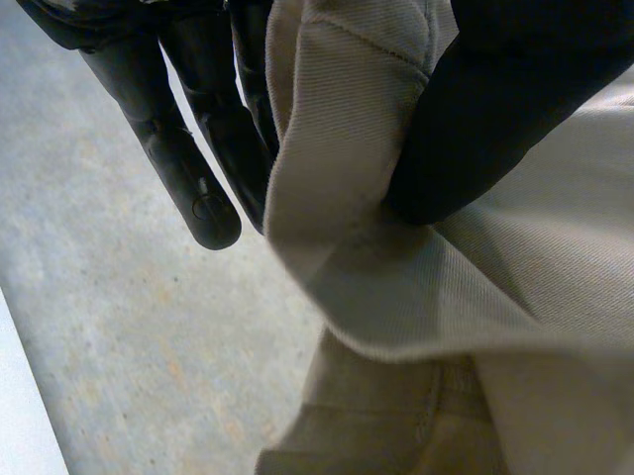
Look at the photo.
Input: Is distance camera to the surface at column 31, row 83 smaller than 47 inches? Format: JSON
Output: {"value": true}
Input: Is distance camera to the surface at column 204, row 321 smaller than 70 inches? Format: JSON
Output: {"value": true}
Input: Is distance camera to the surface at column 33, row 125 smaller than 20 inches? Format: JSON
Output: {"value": false}
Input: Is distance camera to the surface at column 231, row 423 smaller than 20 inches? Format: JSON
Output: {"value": false}
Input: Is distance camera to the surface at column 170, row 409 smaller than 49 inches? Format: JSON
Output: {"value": true}
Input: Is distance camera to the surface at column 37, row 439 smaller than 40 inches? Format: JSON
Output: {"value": true}
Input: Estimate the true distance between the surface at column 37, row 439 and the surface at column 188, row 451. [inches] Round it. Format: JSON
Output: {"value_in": 10}
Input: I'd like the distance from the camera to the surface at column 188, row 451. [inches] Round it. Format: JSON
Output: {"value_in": 26}
